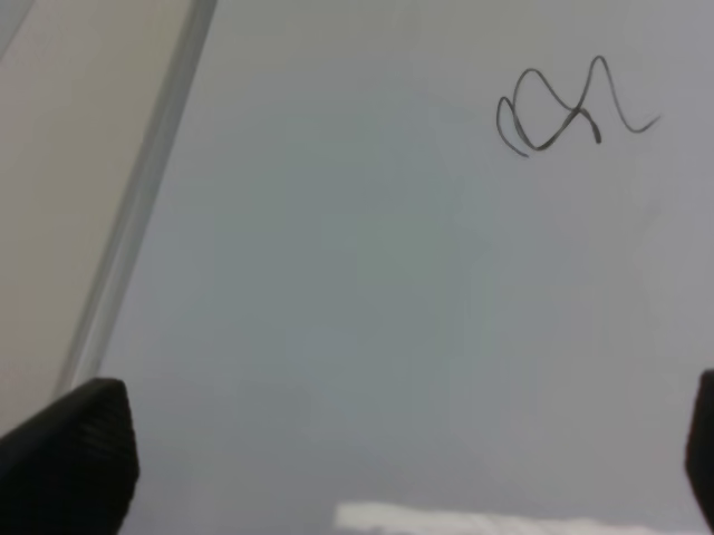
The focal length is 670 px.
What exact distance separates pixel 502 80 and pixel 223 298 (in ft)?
0.744

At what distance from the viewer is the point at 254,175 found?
0.398 meters

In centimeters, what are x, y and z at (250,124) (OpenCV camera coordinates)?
(-6.9, -9.1, 41.6)

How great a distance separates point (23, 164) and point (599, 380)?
34.3 cm

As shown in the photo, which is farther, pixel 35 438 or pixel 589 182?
pixel 589 182

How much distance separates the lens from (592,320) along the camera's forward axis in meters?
0.351

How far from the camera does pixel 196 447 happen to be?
0.318m

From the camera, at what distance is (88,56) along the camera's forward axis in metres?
0.448

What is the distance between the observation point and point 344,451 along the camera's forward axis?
1.039 ft

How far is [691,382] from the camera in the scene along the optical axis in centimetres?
33.5

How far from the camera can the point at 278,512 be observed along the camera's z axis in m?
0.303

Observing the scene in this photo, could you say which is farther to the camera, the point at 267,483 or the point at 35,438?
the point at 267,483

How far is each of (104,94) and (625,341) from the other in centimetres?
34.2

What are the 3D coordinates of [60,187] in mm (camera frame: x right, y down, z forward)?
(-174, -48, 394)

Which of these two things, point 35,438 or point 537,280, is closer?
point 35,438

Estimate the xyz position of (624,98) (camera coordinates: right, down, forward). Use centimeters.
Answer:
(16.4, -10.9, 42.9)

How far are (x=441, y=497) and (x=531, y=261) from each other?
0.447 feet

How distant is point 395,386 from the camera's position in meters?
0.333

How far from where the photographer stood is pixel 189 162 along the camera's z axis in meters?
0.402

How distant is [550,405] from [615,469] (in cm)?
3.9

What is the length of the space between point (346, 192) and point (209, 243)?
83 millimetres
